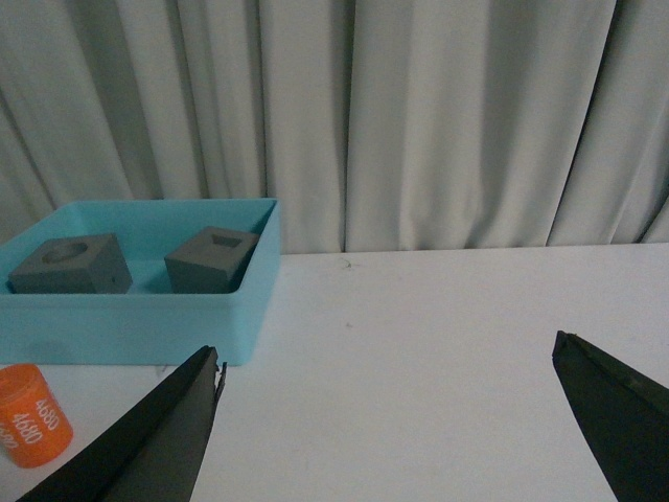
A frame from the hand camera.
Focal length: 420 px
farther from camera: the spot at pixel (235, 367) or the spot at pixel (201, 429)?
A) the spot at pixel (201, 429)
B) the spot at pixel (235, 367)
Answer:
B) the spot at pixel (235, 367)
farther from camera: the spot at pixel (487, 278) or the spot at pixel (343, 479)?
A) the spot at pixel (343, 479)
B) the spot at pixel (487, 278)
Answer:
B) the spot at pixel (487, 278)
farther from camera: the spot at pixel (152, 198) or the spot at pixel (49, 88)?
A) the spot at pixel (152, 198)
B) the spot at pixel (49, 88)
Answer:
A) the spot at pixel (152, 198)
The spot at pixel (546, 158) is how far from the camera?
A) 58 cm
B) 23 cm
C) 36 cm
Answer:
A) 58 cm
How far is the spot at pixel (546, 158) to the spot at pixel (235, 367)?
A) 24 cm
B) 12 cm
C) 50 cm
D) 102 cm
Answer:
C) 50 cm
